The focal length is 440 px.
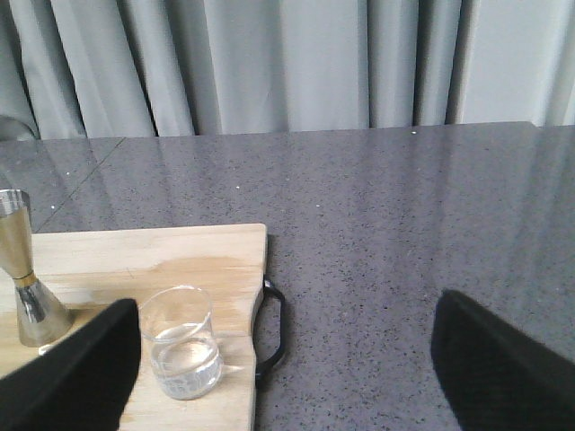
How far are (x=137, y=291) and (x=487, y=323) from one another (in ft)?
1.152

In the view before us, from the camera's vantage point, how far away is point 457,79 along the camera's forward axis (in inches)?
27.62

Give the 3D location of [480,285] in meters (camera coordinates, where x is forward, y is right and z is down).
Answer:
(0.400, 0.171, 0.072)

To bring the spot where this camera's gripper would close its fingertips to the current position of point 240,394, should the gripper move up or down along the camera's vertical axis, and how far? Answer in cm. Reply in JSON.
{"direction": "down", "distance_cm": 9.4}

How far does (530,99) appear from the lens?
0.702 m

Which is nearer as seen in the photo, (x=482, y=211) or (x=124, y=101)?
(x=482, y=211)

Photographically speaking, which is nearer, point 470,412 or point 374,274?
point 470,412

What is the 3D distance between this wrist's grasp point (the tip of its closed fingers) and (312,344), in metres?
0.248

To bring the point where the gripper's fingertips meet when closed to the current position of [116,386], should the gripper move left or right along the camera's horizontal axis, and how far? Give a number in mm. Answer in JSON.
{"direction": "left", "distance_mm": 39}

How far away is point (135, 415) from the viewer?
0.947ft

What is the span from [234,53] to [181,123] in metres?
0.152

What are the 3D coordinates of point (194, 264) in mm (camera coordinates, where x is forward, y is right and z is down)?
(421, -92, 56)

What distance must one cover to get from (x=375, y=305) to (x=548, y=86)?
522mm

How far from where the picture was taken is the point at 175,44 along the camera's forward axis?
691mm

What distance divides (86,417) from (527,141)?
0.707m

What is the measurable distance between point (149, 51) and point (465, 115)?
514mm

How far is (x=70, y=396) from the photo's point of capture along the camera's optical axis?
7.9cm

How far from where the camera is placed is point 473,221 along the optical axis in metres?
0.489

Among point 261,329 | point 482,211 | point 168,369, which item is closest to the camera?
point 168,369

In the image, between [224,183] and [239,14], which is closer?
[224,183]

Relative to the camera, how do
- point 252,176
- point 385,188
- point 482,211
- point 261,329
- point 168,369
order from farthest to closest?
point 252,176 > point 385,188 > point 482,211 > point 261,329 > point 168,369

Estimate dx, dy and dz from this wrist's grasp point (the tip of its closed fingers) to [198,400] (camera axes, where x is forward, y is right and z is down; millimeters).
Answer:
(178, -63, 97)

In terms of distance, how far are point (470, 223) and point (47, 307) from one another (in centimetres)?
41.5

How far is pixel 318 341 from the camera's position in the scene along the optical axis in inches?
13.90

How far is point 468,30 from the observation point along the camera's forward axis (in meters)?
0.659

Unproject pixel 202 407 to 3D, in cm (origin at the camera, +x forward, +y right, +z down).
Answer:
(29.1, -5.8, 13.2)

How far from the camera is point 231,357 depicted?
1.060ft
